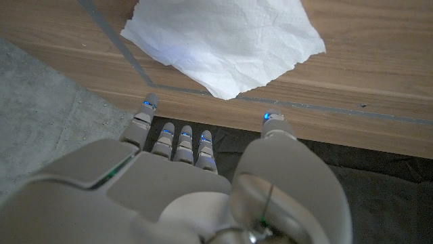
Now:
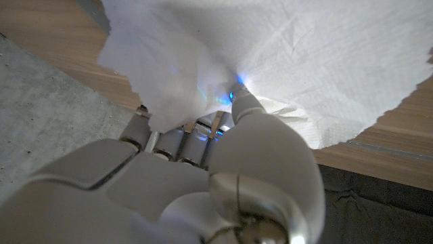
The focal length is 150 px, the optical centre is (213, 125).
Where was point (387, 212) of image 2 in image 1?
[338, 172]
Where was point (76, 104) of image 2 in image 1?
[39, 86]
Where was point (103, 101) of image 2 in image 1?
[70, 84]
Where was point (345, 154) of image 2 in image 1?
[301, 120]
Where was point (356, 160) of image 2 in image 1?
[311, 126]
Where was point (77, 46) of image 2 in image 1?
[39, 12]
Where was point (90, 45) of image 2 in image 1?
[55, 10]
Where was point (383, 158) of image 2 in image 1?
[328, 119]
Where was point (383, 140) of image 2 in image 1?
[323, 99]
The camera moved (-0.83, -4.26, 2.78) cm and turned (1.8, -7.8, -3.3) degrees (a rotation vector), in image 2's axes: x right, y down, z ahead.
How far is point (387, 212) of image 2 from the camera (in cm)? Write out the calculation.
Match in image 1: (338, 172)
Lens distortion: small, but non-square pixels can throw off triangulation
Estimated depth ≈ 50.4 cm
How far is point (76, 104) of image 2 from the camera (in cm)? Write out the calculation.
Match in image 1: (39, 86)
Lens distortion: small
Corrected for the turn = (39, 86) rotated by (-1.8, 7.8, 3.3) degrees = (84, 88)
Shift in y = 88 - 104 = -16 px
Pixels from centre = 88 - 125 = -37 px
Depth = (focal length × move down - pixels from centre × move ahead) / shift = (150 × (-4.26) - (-37) × 2.78) / (-16) = (-639 - (-102.86)) / (-16) = -536.14 / (-16) = 33.5 cm
